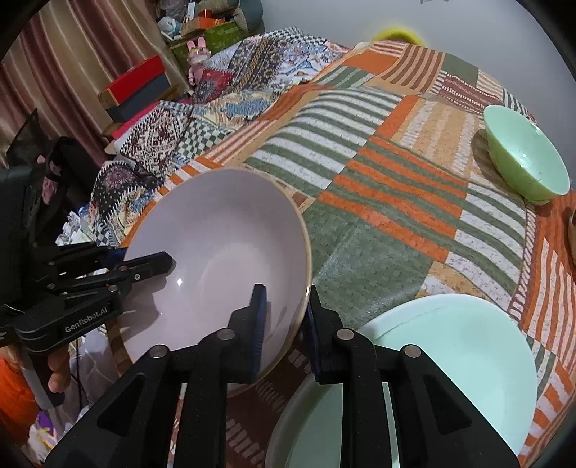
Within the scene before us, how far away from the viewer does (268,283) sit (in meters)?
0.145

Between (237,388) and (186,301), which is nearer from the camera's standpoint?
(237,388)

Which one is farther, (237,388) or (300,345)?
(300,345)

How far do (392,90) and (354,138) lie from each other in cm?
26.4

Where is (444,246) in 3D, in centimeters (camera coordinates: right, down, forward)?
(12.3, 0.5, 13.5)

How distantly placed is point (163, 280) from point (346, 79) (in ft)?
1.634

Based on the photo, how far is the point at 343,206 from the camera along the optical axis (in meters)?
0.178

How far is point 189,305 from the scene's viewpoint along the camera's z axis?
16.3 cm

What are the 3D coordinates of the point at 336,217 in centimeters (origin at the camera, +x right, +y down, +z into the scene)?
(4.4, -1.7, 17.4)

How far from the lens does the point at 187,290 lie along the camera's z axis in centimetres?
17.0

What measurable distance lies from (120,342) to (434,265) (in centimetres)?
27.8

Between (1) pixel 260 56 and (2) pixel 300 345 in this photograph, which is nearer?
(2) pixel 300 345

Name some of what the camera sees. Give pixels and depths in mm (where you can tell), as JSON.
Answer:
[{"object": "empty green bowl", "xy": [521, 158]}, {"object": "empty pale mint plate", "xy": [449, 360], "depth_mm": 91}]

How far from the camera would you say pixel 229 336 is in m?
0.074

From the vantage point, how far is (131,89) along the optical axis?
0.560 m

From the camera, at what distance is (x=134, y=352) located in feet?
0.385

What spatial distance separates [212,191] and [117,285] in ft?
0.325

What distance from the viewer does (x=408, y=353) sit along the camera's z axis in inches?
2.41
